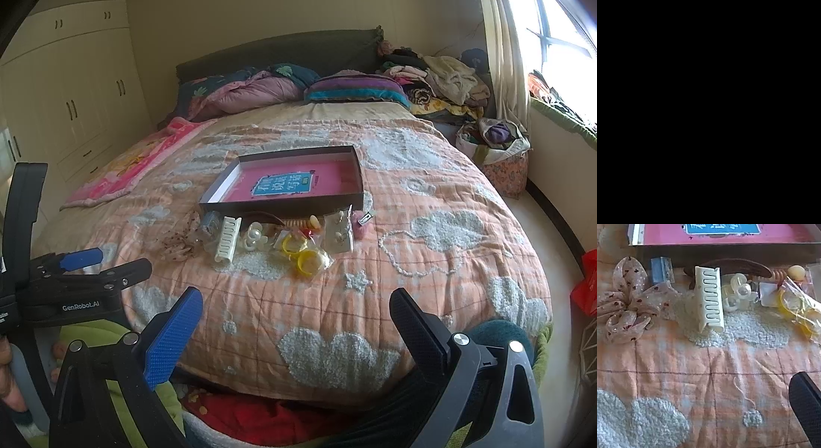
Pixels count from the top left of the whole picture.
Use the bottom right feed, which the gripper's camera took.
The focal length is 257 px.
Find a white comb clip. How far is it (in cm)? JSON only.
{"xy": [710, 298], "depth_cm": 27.4}
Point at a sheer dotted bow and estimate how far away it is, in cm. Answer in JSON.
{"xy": [626, 304], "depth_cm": 28.3}
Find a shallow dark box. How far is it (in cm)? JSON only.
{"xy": [807, 248], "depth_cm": 32.7}
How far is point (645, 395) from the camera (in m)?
0.238
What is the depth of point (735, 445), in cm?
22.5
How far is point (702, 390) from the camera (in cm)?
24.2
